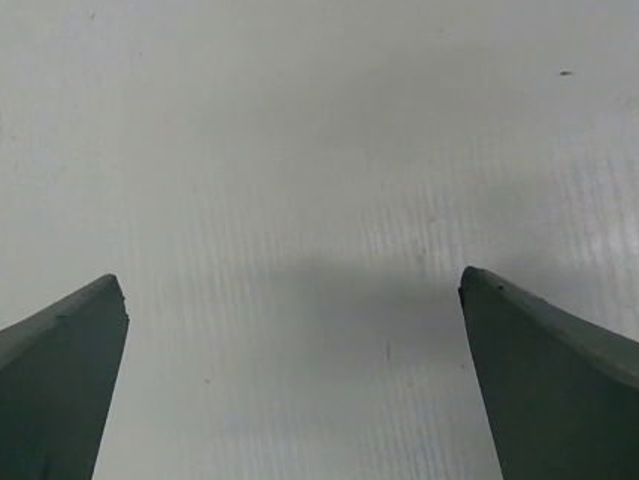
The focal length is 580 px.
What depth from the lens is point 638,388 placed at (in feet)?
0.251

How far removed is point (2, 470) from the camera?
87 mm

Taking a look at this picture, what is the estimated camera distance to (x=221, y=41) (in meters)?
0.251

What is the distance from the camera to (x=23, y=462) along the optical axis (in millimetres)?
93

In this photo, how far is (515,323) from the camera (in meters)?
0.115

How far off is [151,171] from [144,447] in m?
0.124

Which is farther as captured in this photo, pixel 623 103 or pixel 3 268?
pixel 3 268

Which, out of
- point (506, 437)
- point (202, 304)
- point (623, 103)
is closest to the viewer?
point (506, 437)

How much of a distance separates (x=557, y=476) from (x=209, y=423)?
176 mm

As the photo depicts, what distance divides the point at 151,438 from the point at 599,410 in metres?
0.216

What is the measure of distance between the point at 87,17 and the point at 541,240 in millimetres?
232

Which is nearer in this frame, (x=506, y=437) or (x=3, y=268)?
(x=506, y=437)

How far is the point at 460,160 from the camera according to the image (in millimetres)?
219

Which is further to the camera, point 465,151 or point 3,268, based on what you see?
point 3,268

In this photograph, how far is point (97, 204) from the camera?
269 millimetres

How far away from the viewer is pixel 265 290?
24.2 centimetres

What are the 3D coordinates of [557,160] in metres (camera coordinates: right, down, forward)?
(0.085, -0.028, 0.209)

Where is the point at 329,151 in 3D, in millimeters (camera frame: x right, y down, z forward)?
(4, -36, 234)

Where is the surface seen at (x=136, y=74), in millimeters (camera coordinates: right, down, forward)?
(-86, -78, 265)

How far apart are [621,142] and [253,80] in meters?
0.145

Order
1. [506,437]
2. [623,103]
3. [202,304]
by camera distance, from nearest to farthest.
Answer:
1. [506,437]
2. [623,103]
3. [202,304]

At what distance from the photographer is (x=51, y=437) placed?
104 millimetres

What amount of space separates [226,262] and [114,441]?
99mm
